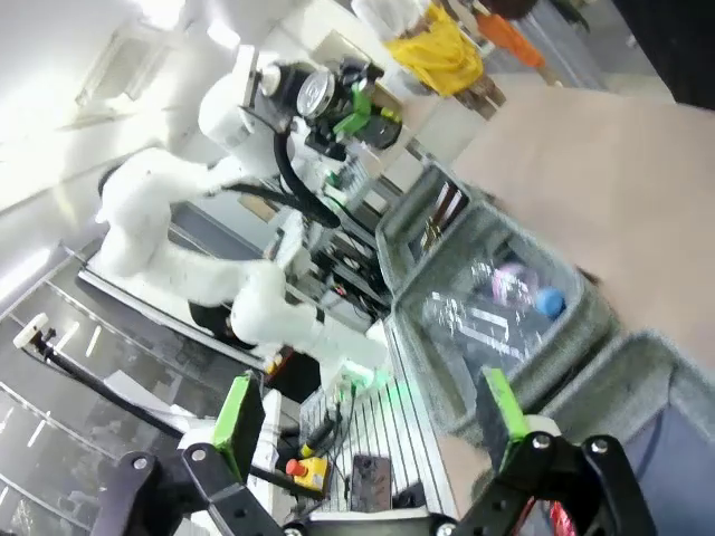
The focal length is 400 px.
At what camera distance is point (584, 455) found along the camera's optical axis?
88 millimetres

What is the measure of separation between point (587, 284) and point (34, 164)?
2.94 m

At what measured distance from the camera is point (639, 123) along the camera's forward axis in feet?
1.60

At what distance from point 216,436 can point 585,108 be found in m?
0.79

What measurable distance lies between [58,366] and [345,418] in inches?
26.74

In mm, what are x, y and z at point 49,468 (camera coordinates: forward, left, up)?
(2392, 2562, -1590)

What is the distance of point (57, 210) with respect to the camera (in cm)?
277.3

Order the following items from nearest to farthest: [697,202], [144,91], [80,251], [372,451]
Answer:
[697,202]
[372,451]
[144,91]
[80,251]

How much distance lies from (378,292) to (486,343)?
1922 mm

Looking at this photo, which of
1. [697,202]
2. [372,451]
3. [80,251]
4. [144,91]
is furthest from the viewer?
[80,251]

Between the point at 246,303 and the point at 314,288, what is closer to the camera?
the point at 246,303

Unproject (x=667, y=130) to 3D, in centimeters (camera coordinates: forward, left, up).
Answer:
(43.2, -43.8, 20.8)

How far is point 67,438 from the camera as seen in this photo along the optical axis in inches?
105.15

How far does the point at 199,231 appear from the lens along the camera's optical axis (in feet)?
17.98

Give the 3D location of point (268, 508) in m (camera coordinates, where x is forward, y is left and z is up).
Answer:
(0.856, 0.218, -0.560)

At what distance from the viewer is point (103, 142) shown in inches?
107.33

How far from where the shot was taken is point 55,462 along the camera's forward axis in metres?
2.46

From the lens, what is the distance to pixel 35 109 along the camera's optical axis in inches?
63.78

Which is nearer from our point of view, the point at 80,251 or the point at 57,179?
the point at 57,179

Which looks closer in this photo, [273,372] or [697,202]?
[697,202]

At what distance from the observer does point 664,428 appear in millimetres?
262

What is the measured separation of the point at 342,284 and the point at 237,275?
165.2 centimetres

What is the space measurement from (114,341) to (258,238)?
2.75 metres
